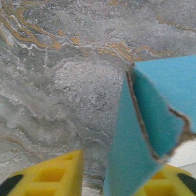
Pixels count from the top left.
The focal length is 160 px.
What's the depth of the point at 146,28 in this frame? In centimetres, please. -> 14.6
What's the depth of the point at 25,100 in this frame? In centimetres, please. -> 11.6
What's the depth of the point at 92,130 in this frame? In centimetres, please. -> 13.4
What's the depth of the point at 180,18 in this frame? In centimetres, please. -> 15.8
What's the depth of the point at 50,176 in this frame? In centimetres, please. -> 7.1
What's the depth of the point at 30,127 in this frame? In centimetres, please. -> 11.8
